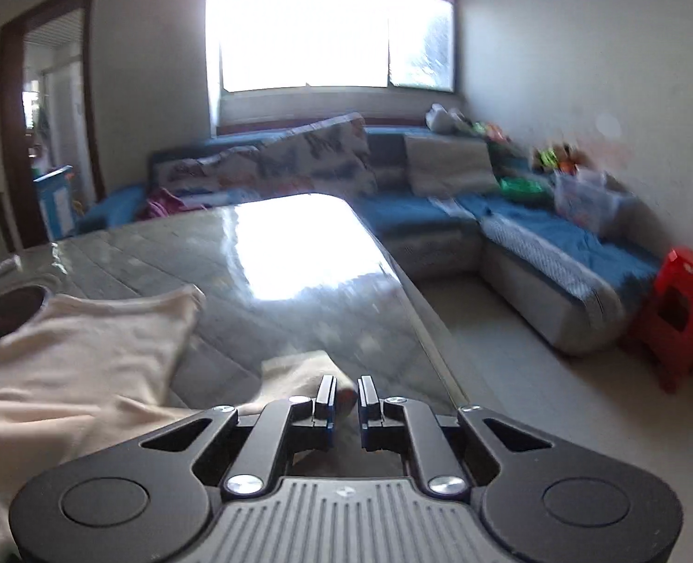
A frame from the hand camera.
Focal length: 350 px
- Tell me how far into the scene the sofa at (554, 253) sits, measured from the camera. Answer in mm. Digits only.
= 1207
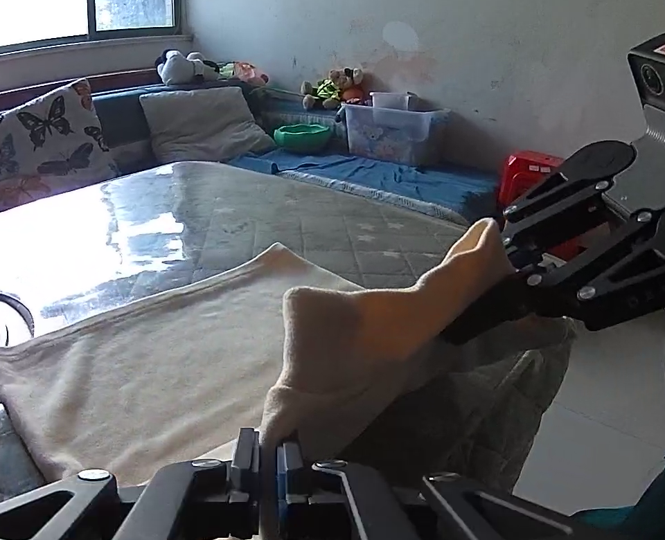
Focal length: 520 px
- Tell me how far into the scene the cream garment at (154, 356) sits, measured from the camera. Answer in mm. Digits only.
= 332
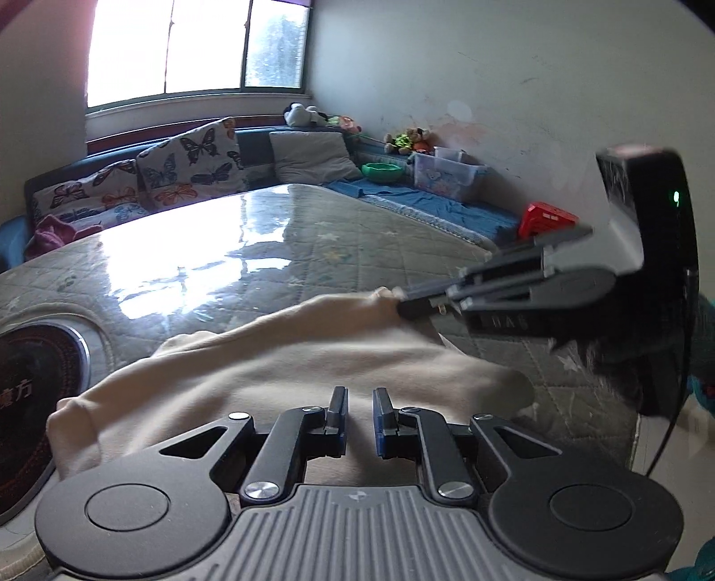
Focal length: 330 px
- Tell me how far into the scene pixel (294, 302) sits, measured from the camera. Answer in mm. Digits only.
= 291
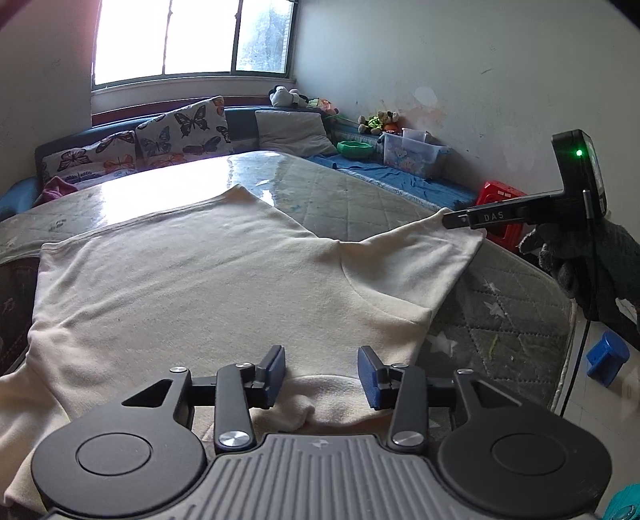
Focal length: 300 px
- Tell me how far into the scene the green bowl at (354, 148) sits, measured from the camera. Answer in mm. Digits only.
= 1971
